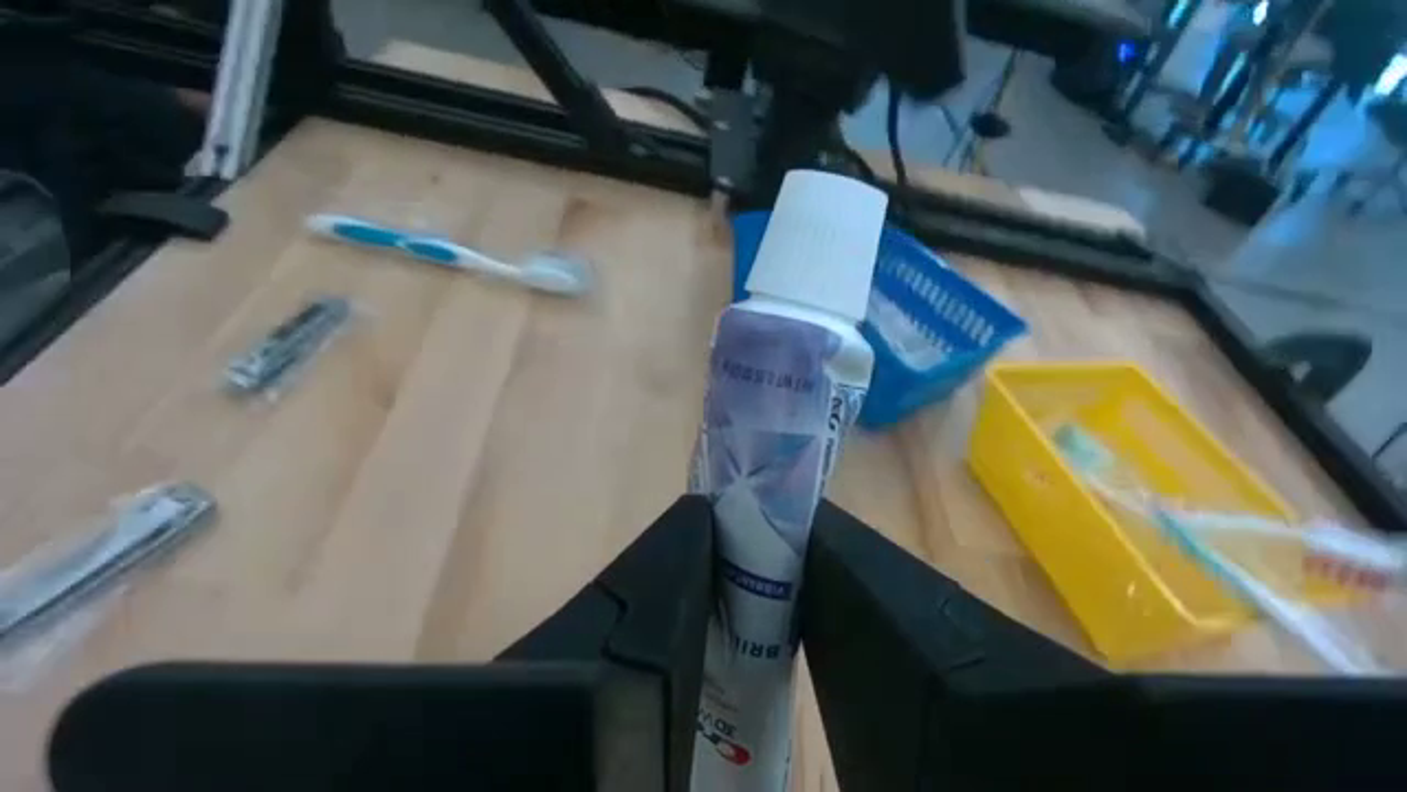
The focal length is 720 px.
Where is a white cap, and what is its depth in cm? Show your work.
Location: (818, 238)
Edge pixels: (768, 228), (875, 256)
Span in pixels = √((875 - 768)² + (256 - 228)²) = 111 px
Physical span ≈ 1.6 cm
Depth = focal length × physical span / span in pixels = 720 × 1.6 / 111 = 10.4 cm
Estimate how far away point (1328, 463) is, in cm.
46.7
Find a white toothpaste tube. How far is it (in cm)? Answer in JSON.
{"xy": [781, 397], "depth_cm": 9.1}
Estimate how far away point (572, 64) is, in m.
0.507
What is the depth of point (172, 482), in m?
0.277
